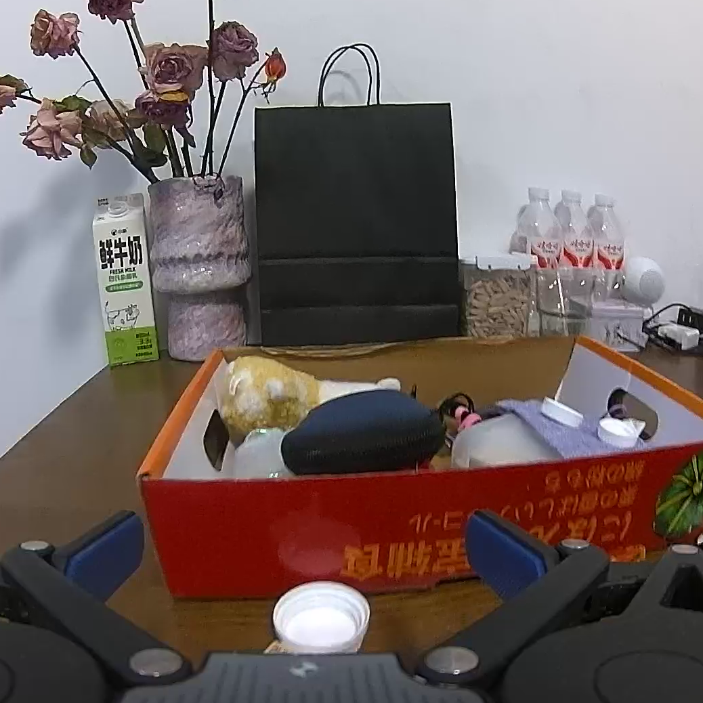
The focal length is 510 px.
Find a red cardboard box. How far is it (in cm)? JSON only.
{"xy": [444, 526], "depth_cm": 21.7}
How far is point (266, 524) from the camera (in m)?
0.22
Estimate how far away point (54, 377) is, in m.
0.80
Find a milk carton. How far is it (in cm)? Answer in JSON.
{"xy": [124, 278], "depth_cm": 64.6}
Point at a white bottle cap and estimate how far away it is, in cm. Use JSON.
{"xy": [322, 617], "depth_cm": 20.6}
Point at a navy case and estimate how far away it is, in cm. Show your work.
Position in the image: (362, 441)
Endpoints: (283, 437), (443, 426)
Span in the image = sqrt((443 - 283)^2 + (437 - 426)^2) = 160 px
Physical span ≈ 6.9 cm
Depth = focal length * physical span / span in the image = 510 * 6.9 / 160 = 22.0 cm
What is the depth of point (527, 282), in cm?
63.0
